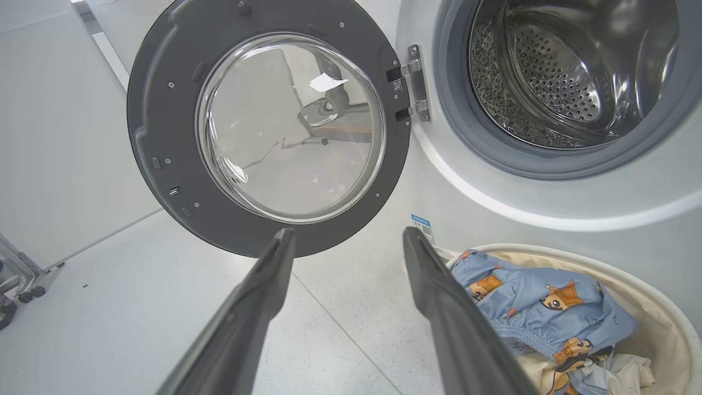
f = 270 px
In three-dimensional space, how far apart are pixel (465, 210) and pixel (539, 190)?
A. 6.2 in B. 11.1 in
A. 6.2 in
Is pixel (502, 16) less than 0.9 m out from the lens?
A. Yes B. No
A. Yes
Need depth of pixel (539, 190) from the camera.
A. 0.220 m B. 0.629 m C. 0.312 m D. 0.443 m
D. 0.443 m
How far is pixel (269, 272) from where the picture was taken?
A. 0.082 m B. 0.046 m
A. 0.082 m
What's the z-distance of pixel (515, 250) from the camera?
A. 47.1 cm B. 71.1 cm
A. 47.1 cm
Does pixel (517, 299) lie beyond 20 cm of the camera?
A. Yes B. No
A. Yes
